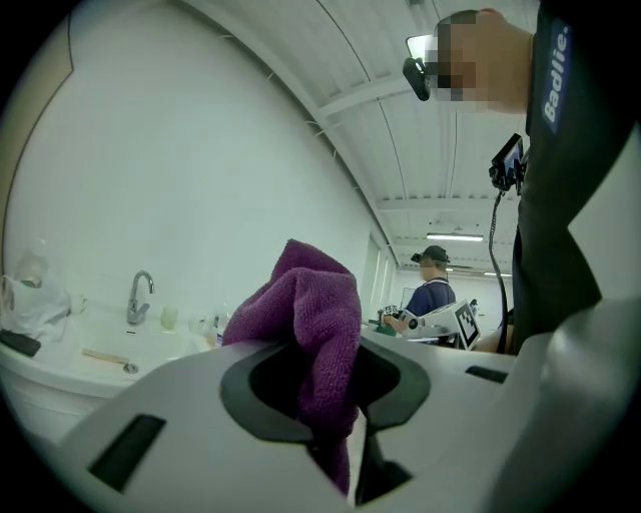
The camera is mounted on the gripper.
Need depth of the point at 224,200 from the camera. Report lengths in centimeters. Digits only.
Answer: 79.1
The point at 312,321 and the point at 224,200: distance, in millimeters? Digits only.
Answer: 983
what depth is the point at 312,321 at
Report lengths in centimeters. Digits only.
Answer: 7.8
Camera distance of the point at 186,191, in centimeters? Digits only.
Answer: 60.8
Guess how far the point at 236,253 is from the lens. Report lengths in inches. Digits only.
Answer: 34.8
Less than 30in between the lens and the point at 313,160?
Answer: no
